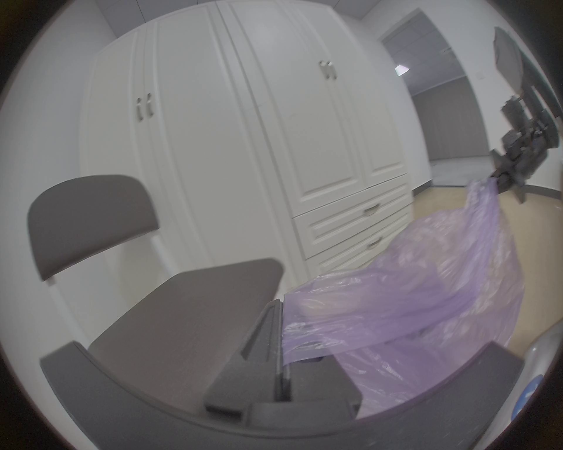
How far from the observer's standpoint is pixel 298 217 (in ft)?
1.897

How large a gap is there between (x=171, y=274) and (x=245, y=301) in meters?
0.364

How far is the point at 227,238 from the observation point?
52.5 centimetres

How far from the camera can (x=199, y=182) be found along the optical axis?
46.8 centimetres

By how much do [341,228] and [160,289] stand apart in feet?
2.219

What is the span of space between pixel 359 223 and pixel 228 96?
756 millimetres

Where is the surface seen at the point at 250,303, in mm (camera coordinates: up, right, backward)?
(-109, -43, -198)

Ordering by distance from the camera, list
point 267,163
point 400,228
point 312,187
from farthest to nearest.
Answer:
point 400,228 > point 312,187 > point 267,163

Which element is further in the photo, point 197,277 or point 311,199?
point 311,199

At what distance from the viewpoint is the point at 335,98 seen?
533 mm

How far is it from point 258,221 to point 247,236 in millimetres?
67

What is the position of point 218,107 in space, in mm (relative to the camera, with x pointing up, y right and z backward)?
(422, -221, -433)

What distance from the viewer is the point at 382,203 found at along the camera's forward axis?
68.3cm

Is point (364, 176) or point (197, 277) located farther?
point (364, 176)

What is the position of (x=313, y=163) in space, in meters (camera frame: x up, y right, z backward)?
(0.245, 0.129, -0.560)

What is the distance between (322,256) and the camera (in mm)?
643

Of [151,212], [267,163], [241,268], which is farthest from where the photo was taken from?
[267,163]

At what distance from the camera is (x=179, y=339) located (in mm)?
144

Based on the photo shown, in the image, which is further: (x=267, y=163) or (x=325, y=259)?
(x=325, y=259)

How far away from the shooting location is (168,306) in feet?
0.742

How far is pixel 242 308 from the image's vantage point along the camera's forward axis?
189mm

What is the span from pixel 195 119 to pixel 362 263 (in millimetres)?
964

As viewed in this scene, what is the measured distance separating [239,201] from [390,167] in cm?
77.6
